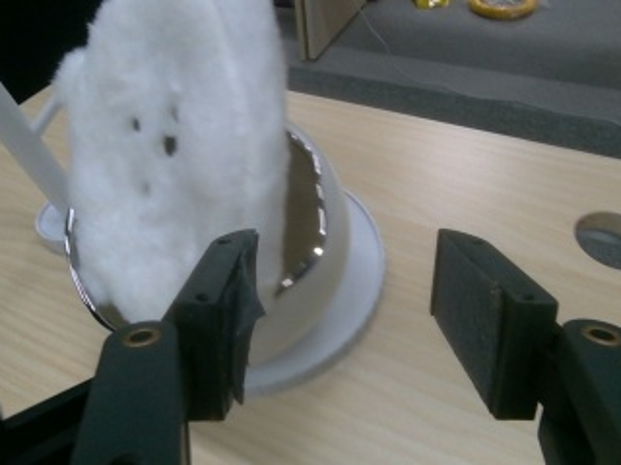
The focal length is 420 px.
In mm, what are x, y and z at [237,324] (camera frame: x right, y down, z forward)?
(-14, 18, 80)

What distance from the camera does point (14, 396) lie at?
23.7 centimetres

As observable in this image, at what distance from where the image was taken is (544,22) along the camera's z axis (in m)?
1.770

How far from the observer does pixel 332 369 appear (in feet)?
0.768

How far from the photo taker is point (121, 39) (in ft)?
0.545

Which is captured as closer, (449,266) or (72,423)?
(72,423)

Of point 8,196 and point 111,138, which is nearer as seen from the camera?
point 111,138

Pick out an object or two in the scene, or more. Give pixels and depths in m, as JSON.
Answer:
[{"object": "plush", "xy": [169, 146], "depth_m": 0.161}]

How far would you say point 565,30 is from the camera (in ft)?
5.638

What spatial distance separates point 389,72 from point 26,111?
1386 millimetres

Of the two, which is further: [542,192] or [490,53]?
[490,53]

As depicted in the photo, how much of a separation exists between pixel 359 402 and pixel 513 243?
148mm

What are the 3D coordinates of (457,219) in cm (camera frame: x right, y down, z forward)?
(10.3, -0.9, 29.7)

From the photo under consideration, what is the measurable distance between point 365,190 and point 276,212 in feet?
0.641

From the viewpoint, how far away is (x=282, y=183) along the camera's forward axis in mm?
136

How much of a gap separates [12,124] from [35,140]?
16 mm

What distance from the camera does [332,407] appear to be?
221 mm

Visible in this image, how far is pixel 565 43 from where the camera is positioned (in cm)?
165.3
